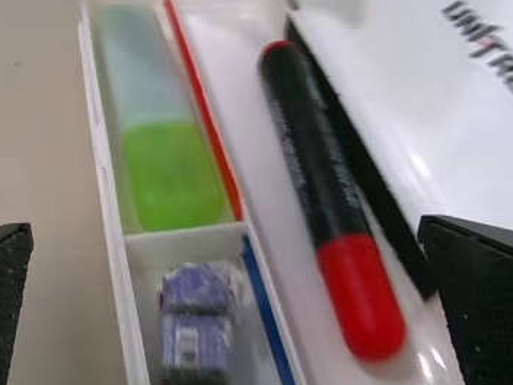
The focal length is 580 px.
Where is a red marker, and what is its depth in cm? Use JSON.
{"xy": [366, 305], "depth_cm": 15.6}
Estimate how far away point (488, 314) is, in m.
0.080
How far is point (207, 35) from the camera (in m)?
0.262
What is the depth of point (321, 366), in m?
0.164
